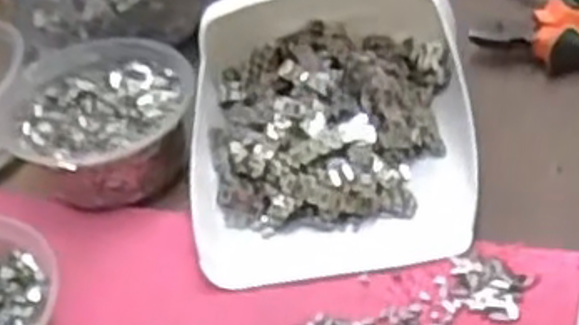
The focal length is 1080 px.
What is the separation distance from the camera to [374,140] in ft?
1.925

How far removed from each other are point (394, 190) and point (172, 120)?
12.9 centimetres

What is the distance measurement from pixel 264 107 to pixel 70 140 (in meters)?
0.112

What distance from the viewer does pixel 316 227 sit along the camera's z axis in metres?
0.579

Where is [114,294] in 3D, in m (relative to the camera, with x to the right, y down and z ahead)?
(-0.091, 0.069, 0.571)

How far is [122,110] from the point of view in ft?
2.097

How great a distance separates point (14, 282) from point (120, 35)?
0.648 ft

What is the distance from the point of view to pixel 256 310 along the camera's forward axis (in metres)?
0.545

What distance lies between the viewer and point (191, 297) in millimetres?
558

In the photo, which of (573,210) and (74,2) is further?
(74,2)

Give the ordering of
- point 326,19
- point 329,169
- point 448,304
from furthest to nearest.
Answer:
point 326,19 → point 329,169 → point 448,304

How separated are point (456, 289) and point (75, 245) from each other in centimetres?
21.5

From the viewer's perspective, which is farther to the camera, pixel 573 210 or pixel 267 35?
pixel 267 35

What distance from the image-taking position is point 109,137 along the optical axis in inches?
24.38

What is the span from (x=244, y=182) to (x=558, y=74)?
20.7 cm

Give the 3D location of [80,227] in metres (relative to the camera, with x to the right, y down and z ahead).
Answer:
(-0.116, 0.037, 0.618)

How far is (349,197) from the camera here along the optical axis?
1.886 ft

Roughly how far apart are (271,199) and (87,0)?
183 millimetres

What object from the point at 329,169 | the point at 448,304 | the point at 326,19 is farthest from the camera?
the point at 326,19

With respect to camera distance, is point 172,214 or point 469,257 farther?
point 172,214

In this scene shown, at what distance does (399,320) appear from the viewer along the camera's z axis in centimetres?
52.1

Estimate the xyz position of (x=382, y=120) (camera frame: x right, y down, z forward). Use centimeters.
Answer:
(5.2, -2.3, 59.8)

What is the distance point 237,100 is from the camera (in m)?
0.633
